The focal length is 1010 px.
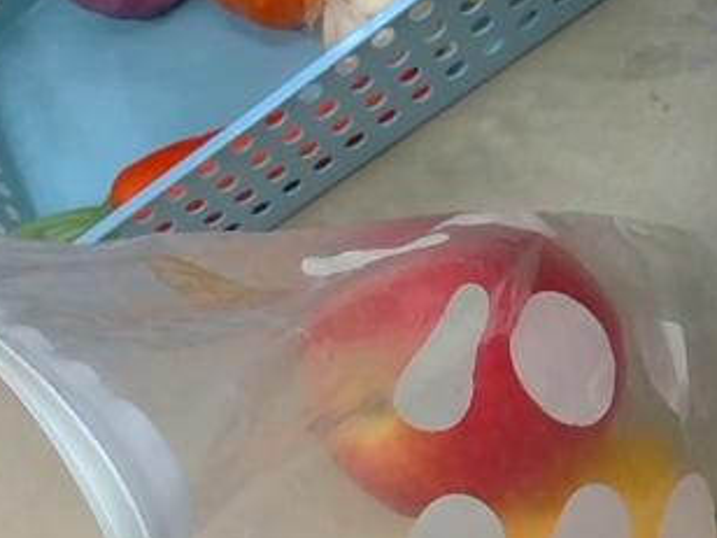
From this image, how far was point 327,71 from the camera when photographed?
345 millimetres

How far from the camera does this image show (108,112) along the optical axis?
474mm

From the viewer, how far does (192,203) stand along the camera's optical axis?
376 millimetres

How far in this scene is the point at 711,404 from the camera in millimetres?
346

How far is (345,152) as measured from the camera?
0.404m

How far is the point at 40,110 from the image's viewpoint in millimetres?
491

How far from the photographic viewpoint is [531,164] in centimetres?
39.7

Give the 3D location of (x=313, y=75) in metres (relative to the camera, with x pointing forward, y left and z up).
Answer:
(0.344, 0.017, 0.064)

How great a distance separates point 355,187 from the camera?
1.380 ft

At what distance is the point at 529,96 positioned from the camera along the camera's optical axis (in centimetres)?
40.6

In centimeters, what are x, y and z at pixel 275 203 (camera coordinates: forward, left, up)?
(41.1, 3.5, 2.6)

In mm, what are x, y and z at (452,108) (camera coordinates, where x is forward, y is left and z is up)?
(416, -34, 62)
